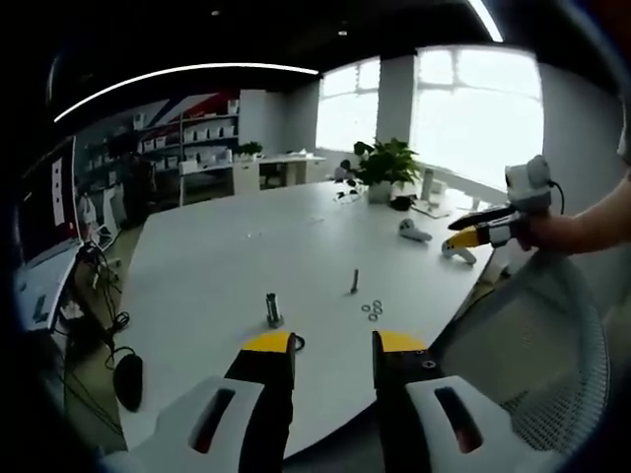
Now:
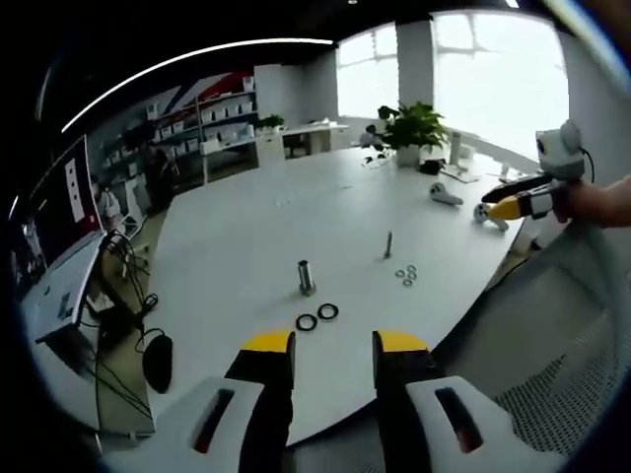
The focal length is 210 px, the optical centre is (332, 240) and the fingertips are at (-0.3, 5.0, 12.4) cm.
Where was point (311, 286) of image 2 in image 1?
[278, 318]
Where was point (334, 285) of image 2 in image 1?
[302, 318]
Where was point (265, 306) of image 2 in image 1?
[234, 336]
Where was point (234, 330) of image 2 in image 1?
[203, 357]
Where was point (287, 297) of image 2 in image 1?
[255, 327]
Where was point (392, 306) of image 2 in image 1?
[357, 339]
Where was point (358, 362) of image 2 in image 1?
[332, 386]
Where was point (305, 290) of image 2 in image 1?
[272, 322]
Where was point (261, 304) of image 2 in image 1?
[230, 333]
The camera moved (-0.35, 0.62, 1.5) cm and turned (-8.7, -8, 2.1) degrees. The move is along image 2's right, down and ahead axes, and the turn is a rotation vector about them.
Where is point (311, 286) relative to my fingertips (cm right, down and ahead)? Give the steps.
Match in image 1: (278, 318)
Lens distortion: small
With the camera's turn undone = (278, 318) rotated by (8.7, 8, -2.1) degrees = (312, 283)
Shift in y = 283 - 286 = -3 px, too small to triangulate
Depth by eye: about 36.1 cm
Right of the camera: about -3.7 cm
Down from the camera: about 8.1 cm
Offset = (right, down, depth) - fingertips = (-3.7, 8.1, 36.1) - (-0.3, 5.0, 12.4) = (-3.4, 3.1, 23.7) cm
Would the fingertips close on that exact spot? no
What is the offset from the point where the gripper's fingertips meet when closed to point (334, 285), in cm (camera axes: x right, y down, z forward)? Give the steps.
Match in image 1: (302, 318)
Lens distortion: small
With the camera's turn undone = (302, 318) rotated by (8.7, 8, -2.1) degrees = (334, 283)
Shift in y = 283 - 285 = -2 px, too small to triangulate
Depth by eye: about 38.3 cm
Right of the camera: about 0.5 cm
Down from the camera: about 8.4 cm
Offset = (right, down, depth) - fingertips = (0.5, 8.4, 38.3) - (-0.3, 5.0, 12.4) = (0.8, 3.4, 25.9) cm
Would the fingertips close on that exact spot? no
